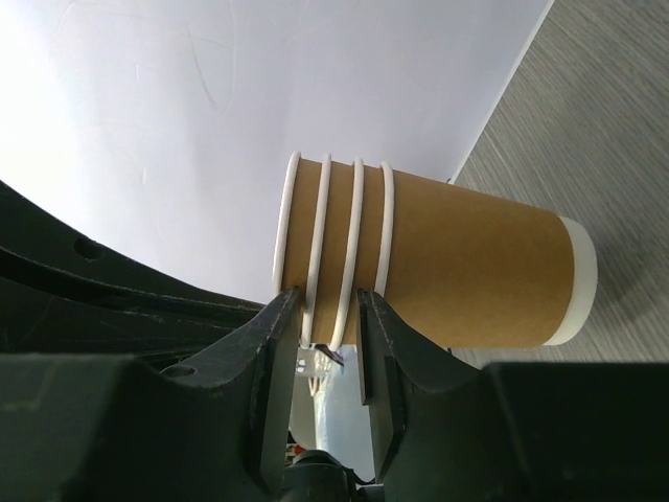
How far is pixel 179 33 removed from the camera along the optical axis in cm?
31.7

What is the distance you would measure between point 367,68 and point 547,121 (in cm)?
16.7

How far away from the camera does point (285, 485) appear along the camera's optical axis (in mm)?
299

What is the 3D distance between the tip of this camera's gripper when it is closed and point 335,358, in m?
0.553

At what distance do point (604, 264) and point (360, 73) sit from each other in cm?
24.9

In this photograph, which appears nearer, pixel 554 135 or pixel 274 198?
pixel 554 135

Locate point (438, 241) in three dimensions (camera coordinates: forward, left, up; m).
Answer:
(0.153, -0.038, 0.004)

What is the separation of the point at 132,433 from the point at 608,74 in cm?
25.0

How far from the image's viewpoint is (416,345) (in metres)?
0.092

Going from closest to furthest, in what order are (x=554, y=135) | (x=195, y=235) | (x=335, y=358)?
(x=554, y=135) < (x=195, y=235) < (x=335, y=358)

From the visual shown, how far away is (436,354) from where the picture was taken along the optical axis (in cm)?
8.7

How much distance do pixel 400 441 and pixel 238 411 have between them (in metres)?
0.026

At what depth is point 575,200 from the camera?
21.8 cm

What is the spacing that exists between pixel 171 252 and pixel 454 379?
53.5 centimetres

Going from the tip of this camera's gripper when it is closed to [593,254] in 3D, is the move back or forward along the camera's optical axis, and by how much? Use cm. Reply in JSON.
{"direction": "forward", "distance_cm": 2.1}

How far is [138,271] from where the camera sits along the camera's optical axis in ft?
0.452

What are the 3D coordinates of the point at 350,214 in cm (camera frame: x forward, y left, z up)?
(14.9, -0.5, 1.3)

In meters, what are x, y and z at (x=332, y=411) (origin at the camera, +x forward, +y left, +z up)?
(0.722, 0.005, -0.284)

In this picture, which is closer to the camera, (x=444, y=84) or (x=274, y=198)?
(x=444, y=84)

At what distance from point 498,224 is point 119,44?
0.322 meters

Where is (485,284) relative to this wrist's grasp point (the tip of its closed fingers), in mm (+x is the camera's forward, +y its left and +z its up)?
(7, -60, 5)

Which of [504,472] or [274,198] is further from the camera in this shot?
[274,198]

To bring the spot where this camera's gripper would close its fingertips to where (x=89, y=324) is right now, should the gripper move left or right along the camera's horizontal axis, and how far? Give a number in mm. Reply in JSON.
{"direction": "left", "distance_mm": 70}

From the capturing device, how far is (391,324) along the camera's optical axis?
0.106 meters

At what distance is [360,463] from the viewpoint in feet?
1.821

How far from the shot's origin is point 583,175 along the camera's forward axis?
0.214 metres

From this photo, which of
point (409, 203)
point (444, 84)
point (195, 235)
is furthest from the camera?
point (195, 235)
